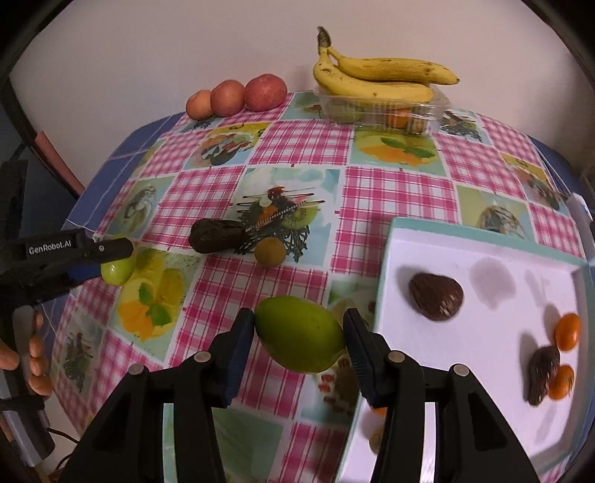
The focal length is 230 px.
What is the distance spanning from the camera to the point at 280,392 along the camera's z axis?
151 mm

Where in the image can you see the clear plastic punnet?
(379, 109)

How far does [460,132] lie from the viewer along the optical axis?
0.256 m

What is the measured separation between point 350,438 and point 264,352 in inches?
3.71

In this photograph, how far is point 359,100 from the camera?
22.9 cm

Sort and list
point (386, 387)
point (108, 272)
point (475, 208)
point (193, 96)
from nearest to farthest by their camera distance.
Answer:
point (386, 387) → point (108, 272) → point (475, 208) → point (193, 96)

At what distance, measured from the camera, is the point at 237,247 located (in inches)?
8.67

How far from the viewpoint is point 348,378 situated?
14.8cm

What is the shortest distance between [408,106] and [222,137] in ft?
0.938

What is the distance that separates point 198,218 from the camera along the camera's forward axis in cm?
25.1

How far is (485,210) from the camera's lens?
180 millimetres

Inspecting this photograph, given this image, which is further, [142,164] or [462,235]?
[142,164]

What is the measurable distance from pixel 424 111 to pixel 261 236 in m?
0.261

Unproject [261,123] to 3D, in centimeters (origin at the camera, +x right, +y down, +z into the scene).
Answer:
(-5.7, -21.8, 32.9)

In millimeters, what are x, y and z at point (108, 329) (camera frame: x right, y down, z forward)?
(-234, 93, 201)

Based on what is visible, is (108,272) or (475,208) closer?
(108,272)

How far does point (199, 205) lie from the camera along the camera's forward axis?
26.1 cm

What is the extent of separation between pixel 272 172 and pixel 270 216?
2.52 inches
